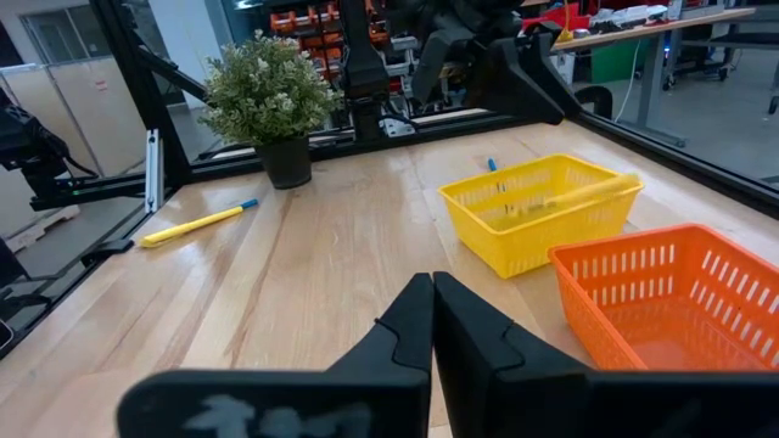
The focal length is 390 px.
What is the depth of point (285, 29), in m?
2.258
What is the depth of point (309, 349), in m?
0.306
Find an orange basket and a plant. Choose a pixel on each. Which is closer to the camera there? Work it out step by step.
Orange basket: pixel (670, 293), depth: about 28.7 cm
Plant: pixel (272, 97), depth: about 52.5 cm
Compare the depths: 28.7 < 52.5
Answer: orange basket
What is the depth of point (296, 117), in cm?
54.2
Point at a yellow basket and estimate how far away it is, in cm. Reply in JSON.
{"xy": [509, 236], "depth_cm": 31.6}
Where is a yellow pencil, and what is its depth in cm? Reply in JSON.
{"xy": [155, 239], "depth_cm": 50.6}
